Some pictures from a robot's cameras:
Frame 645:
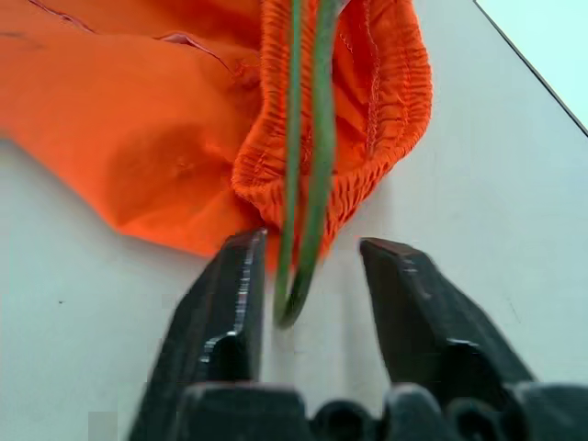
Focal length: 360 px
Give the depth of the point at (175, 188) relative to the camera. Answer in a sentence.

Along the camera's viewing axis, the point at (175, 188) is 11.0 cm out.

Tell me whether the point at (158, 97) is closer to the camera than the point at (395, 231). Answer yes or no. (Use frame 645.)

yes

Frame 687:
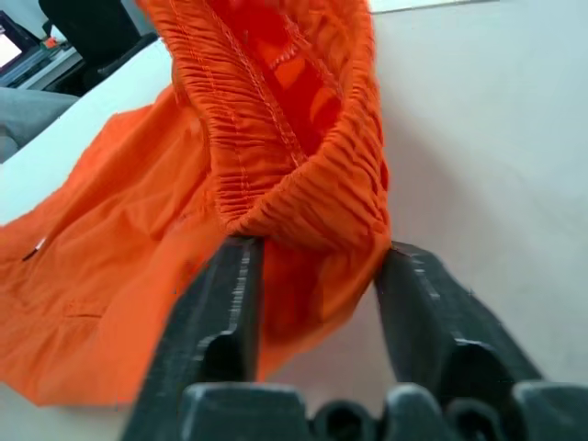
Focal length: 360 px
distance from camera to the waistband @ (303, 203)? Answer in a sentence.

Along the camera's viewing axis, the waistband @ (303, 203) is 8.0 cm out.

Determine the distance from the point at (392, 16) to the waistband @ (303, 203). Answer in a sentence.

Measured point to point, the point at (392, 16) and the waistband @ (303, 203) are 30.6 cm apart.

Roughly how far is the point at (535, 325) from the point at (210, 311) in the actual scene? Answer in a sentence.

The 3D distance between the point at (535, 325) and the point at (210, 311) comes to 10.8 cm.

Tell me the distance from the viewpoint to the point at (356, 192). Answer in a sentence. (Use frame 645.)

Looking through the camera, the point at (356, 192) is about 11.3 cm away.

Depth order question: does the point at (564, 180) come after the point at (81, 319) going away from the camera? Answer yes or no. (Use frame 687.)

no

